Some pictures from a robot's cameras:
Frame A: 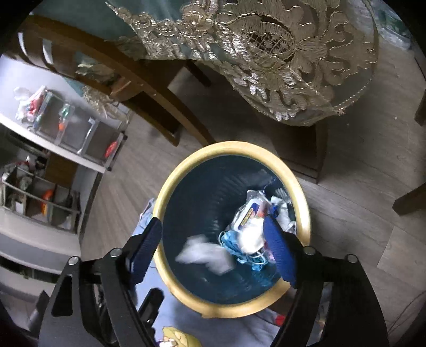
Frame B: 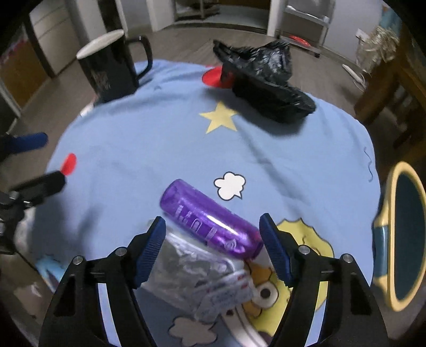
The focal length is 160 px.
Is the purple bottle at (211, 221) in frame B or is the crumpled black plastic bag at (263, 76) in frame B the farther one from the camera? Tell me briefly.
The crumpled black plastic bag, by depth.
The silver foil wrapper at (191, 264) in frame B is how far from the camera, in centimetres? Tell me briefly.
It's 12.4 centimetres away.
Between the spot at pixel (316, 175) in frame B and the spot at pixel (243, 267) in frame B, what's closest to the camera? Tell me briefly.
The nearer one is the spot at pixel (243, 267) in frame B.
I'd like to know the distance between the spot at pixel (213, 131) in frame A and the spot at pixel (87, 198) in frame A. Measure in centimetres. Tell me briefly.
The distance is about 180.8 centimetres.
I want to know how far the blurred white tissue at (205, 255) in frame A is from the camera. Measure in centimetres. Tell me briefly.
33.7 centimetres or so.
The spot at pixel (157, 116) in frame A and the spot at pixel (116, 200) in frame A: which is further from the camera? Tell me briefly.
The spot at pixel (116, 200) in frame A is farther.
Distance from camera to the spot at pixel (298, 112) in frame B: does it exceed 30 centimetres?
Nope.
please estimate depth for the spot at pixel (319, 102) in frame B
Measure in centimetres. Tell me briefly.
21.2 centimetres.
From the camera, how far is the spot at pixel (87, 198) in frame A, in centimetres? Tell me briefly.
153.0 centimetres.
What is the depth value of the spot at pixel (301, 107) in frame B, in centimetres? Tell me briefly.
It's 14.6 centimetres away.
